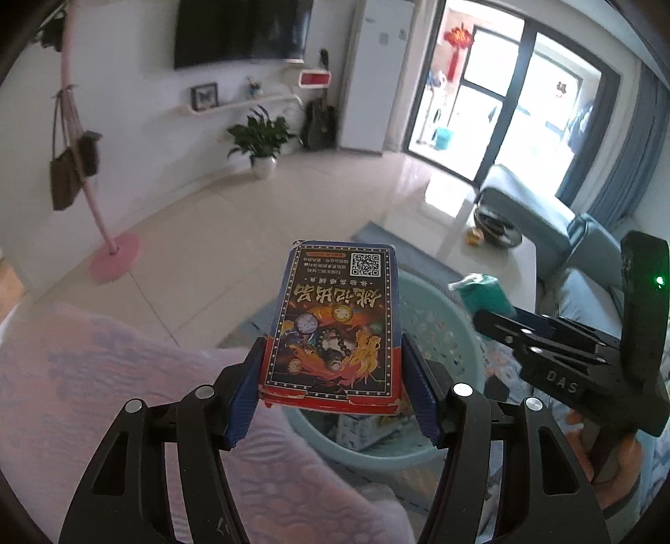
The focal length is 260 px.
Check whether the distance from the camera to the printed card box near (x=335, y=322) exceeds 20 centimeters. Yes or no?
Answer: no
Looking at this photo, what's the depth of the spot at (x=421, y=170)?
Answer: It's about 239.9 centimeters away.
What distance separates the spot at (x=283, y=495) from the camera?
Answer: 10.7 centimeters from the camera.
What is the depth value of the spot at (x=282, y=212)?
Answer: It's roughly 152.0 centimeters from the lens.
Camera distance of the spot at (x=282, y=99)?
Answer: About 166.0 centimeters.
